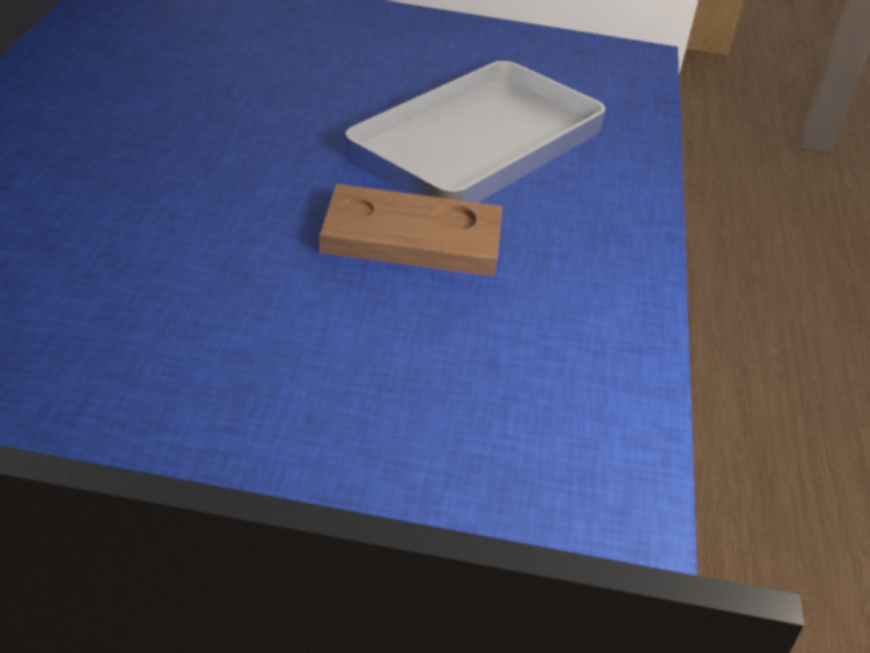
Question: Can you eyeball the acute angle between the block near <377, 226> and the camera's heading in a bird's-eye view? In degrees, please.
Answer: 89

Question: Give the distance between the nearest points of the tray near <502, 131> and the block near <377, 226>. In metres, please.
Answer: 0.005

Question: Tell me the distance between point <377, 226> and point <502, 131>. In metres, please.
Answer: 0.279

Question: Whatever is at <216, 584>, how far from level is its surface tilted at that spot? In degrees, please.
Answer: 90

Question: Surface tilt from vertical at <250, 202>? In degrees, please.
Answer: 90

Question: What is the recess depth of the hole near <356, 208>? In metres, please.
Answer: 0.005

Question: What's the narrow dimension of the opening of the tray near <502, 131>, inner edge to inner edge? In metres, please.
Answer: 0.155

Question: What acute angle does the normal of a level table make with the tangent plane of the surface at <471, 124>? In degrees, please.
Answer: 90

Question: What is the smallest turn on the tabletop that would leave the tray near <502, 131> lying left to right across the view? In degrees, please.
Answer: 49

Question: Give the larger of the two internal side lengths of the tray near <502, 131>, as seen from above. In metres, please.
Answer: 0.286

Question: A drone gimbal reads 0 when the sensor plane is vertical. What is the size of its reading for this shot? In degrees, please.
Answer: 39

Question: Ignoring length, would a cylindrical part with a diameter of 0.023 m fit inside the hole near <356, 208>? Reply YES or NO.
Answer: YES

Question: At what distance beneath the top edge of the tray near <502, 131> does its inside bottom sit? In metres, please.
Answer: 0.023

